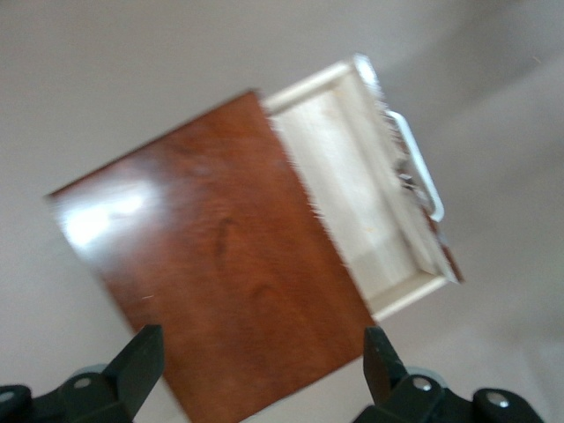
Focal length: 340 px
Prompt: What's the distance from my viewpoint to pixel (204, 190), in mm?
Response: about 381 mm

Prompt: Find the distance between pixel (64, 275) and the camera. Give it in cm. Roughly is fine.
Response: about 58 cm

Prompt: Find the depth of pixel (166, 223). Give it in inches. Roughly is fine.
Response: about 15 in

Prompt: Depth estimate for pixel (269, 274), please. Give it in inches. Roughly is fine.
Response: about 16 in

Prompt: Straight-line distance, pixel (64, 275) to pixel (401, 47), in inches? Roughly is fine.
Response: about 28 in

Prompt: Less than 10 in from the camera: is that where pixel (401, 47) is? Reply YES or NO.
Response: NO

